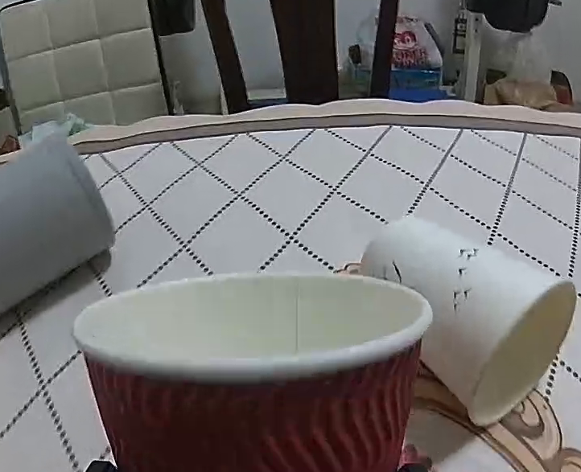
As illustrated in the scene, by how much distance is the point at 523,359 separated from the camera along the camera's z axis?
18.6 centimetres

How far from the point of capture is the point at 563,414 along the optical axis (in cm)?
20.3

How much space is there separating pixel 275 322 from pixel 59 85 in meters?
1.18

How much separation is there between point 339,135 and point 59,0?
0.97 metres

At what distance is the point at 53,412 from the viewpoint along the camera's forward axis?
0.21 m

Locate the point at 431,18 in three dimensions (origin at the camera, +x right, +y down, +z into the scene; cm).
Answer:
(63.6, -101.1, 203.7)

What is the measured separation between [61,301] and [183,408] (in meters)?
0.24

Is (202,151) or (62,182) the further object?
(202,151)

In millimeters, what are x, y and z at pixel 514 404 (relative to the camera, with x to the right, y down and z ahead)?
(106, 73, 204)

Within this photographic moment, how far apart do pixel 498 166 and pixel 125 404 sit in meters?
0.38

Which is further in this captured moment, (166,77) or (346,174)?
(166,77)

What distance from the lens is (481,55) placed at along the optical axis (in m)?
1.90

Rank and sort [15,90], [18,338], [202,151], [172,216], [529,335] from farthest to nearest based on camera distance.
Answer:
[15,90] > [202,151] > [172,216] > [18,338] > [529,335]

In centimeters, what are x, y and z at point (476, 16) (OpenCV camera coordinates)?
(75.0, -92.4, 178.4)

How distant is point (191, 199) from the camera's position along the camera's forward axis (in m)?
0.36

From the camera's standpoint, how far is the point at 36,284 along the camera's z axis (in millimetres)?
267

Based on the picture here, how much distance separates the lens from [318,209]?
0.34 m

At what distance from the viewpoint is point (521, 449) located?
190 mm

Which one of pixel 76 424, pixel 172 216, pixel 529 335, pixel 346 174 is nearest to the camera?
pixel 529 335

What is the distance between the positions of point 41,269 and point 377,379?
0.791 ft

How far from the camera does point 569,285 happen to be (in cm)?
18.2

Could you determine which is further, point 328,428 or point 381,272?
point 381,272

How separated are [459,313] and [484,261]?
0.03 m
